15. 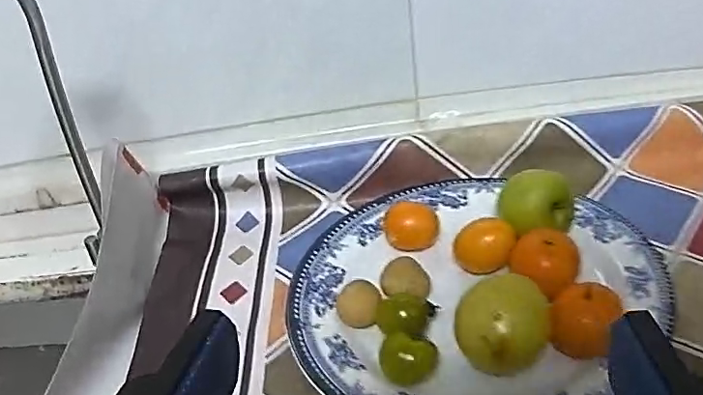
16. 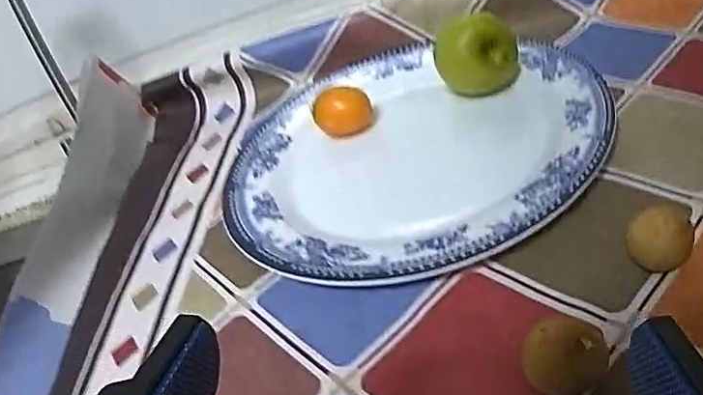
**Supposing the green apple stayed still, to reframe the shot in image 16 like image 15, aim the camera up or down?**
Up.

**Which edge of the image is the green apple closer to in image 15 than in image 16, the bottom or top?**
Bottom.

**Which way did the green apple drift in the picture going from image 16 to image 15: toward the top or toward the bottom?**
Toward the bottom.

